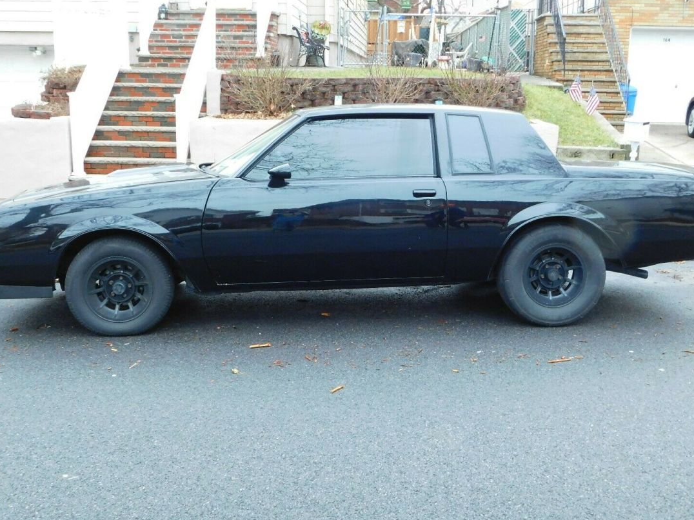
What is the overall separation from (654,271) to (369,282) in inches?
134

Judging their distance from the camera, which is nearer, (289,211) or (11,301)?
(289,211)

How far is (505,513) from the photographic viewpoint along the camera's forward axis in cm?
325

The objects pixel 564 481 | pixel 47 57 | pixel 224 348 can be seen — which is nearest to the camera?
pixel 564 481

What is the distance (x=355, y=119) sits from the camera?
563 centimetres

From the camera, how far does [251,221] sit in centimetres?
534

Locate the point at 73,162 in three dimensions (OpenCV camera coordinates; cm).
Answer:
(-380, -135, 1098)

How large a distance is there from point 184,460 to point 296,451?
1.73ft

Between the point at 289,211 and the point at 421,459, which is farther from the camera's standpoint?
the point at 289,211

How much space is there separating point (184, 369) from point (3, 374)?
109 cm

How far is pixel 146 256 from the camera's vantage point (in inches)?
210

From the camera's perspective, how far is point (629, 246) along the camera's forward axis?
5.69 metres

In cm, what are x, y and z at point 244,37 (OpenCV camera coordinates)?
(-187, -405, 1439)

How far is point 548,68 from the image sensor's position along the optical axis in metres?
17.1

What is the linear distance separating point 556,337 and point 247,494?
2885 mm

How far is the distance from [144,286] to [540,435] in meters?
2.86

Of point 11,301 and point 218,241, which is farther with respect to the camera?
point 11,301

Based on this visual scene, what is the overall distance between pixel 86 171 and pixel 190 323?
6.23 m

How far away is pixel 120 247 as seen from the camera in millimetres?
5295

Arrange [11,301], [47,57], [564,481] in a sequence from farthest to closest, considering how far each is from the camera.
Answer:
[47,57], [11,301], [564,481]

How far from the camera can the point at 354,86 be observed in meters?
12.0

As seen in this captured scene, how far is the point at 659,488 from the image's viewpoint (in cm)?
345

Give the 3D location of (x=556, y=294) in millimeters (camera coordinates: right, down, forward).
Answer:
(1518, 253, 5733)
